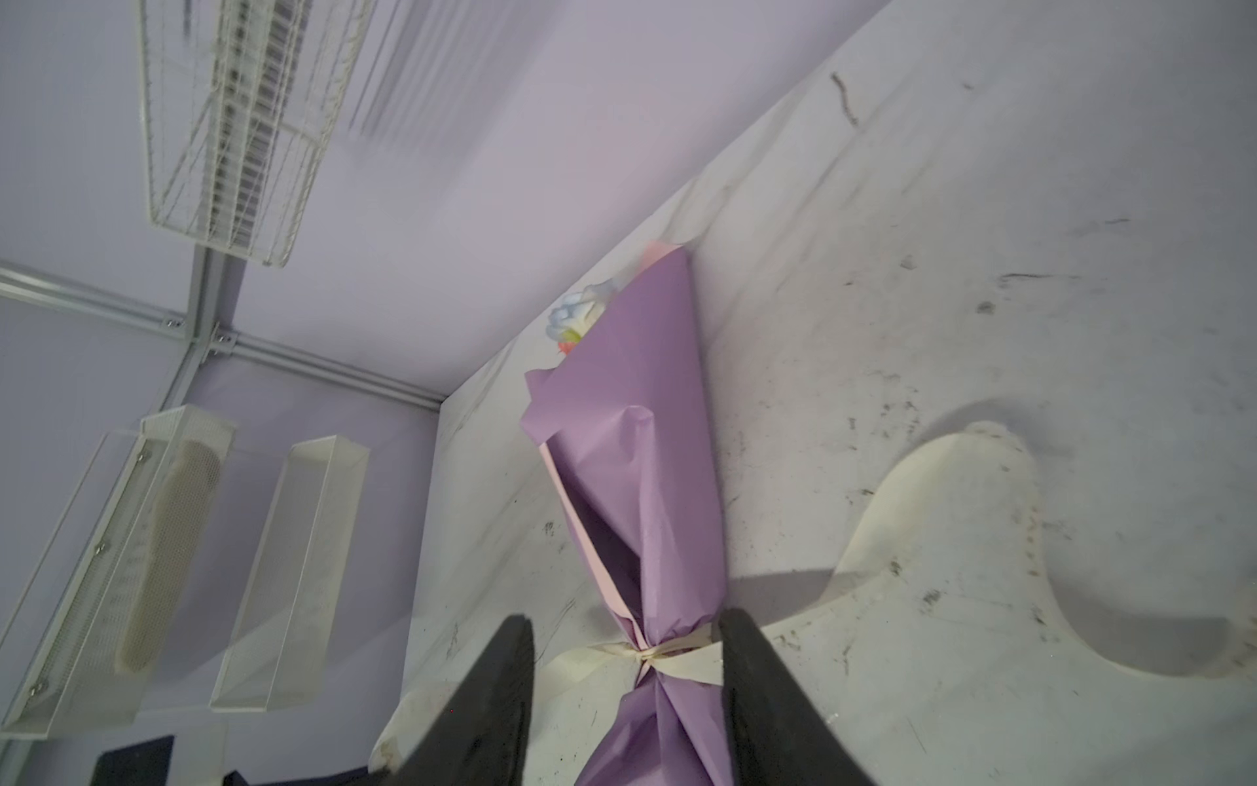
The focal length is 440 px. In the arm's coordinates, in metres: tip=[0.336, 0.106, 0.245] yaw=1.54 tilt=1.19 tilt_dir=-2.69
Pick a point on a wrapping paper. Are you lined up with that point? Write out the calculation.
Wrapping paper: pixel (617, 430)
Where the gripper would land, going straight down: (949, 631)
Gap right in the picture ≈ -0.134 m
Gap up in the picture ≈ 0.117 m
Picture right, in the arm's axes = (cos(yaw), sin(yaw)) = (cos(1.54), sin(1.54)) = (0.031, 1.000)
Picture up, in the arm's axes = (-sin(yaw), cos(yaw)) = (-1.000, 0.031)
Move = gap right × picture right + gap up × picture up = -0.134 × (0.031, 1.000) + 0.117 × (-1.000, 0.031) = (-0.121, -0.130) m
Goal = tip + move = (0.336, 0.106) + (-0.121, -0.130) = (0.215, -0.024) m
Distance to move = √((-0.121)² + (-0.130)²) = 0.178 m
Lined up (within 0.02 m)? 0.178 ≥ 0.02, so no
